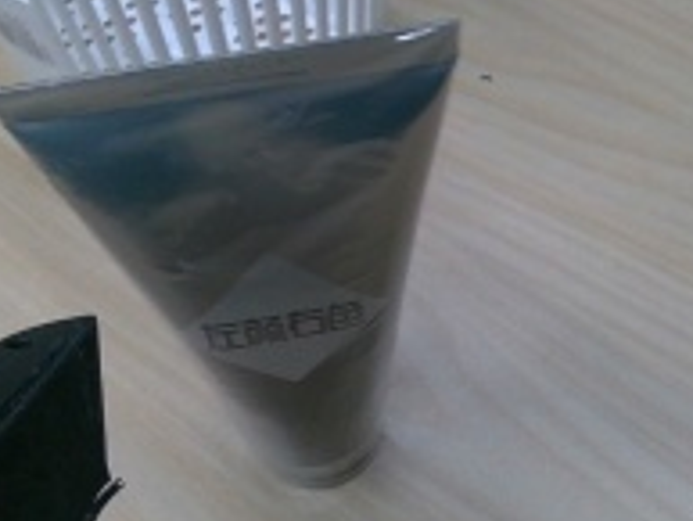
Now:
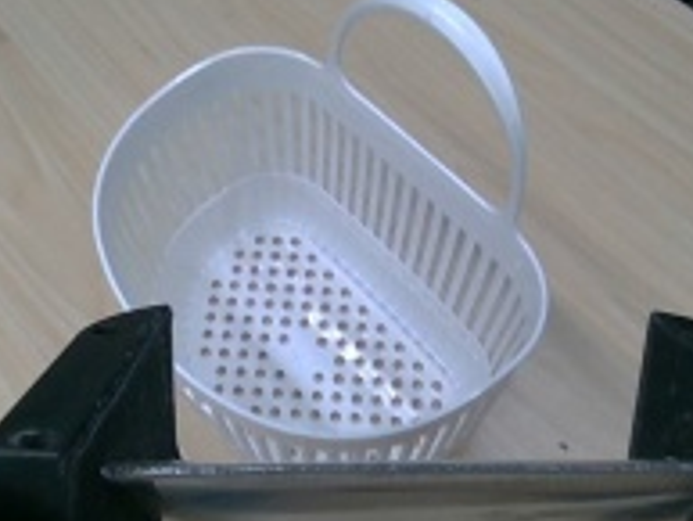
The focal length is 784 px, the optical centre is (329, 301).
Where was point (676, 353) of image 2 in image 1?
on the gripper
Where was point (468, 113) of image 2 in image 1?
out of view
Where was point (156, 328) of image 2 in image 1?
on the gripper
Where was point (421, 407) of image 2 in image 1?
hidden
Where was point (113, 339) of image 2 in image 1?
on the gripper
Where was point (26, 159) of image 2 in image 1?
out of view
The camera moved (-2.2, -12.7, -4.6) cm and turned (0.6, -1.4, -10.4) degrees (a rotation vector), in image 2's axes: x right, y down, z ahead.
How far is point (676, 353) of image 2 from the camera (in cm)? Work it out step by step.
In image 1: it moves with the camera, so can't triangulate
Depth by eye ~ 9.4 cm
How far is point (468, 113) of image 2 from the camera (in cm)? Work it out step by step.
In image 1: out of view, so can't triangulate
Depth by eye ~ 41.3 cm
